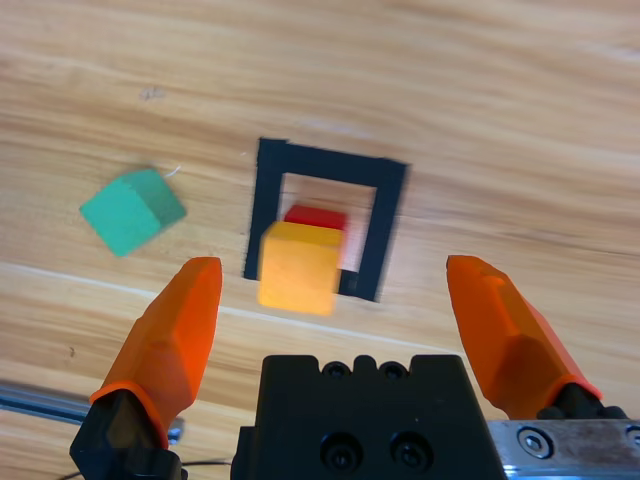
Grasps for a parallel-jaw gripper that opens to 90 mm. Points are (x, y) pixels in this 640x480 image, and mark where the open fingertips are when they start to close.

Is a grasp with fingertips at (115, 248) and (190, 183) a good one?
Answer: Yes

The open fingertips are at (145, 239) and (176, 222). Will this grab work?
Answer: No

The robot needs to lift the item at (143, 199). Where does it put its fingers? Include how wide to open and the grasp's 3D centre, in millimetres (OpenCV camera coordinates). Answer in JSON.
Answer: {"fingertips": [[137, 152], [155, 258]], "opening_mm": 75, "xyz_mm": [-121, -29, 273]}

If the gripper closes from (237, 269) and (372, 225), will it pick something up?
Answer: Yes

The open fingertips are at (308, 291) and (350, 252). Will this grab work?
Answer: No

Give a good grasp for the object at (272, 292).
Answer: [[252, 250], [357, 266]]

